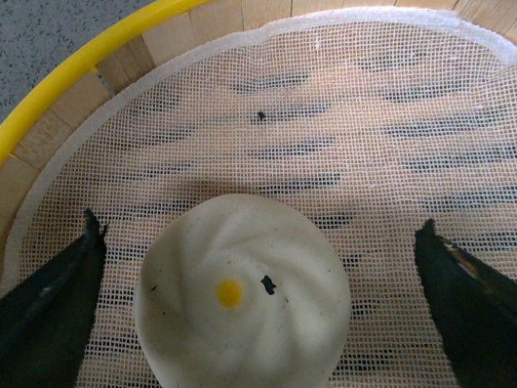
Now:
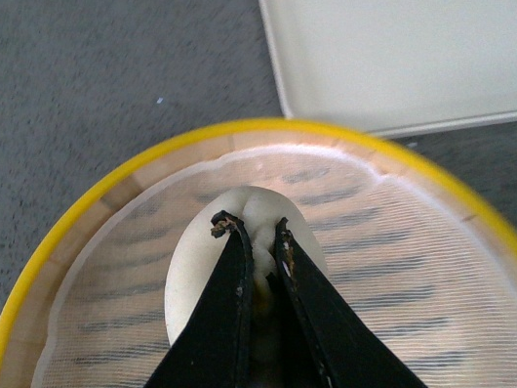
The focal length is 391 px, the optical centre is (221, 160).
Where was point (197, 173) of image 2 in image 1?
[228, 49]
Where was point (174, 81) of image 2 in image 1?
out of view
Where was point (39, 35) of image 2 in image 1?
out of view
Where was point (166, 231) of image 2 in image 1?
[181, 133]
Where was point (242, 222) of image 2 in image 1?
on the gripper
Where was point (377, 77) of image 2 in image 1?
out of view
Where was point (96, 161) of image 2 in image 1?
hidden
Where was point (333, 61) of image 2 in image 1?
out of view
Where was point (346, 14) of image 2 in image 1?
out of view
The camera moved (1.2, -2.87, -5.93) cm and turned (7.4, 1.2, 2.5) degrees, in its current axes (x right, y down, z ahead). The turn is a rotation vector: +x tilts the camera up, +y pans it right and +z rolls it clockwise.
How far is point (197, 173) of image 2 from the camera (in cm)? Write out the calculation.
In image 1: (228, 49)
Lens distortion: small
Corrected for the turn = (228, 49) rotated by (-7.4, -1.2, -2.5) degrees = (216, 102)
Disparity in y = 102 - 173 = -71 px
Pixels from centre = 102 - 160 = -58 px
Depth = (focal length · move down - pixels from centre · move ahead) / disparity = (391 · (-2.87) - (-58) · (-5.93)) / (-71) = (-1122.17 - 343.94) / (-71) = -1466.11 / (-71) = 20.6 cm
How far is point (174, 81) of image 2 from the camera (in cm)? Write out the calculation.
In image 1: out of view, so can't triangulate
Depth ≈ 28.7 cm
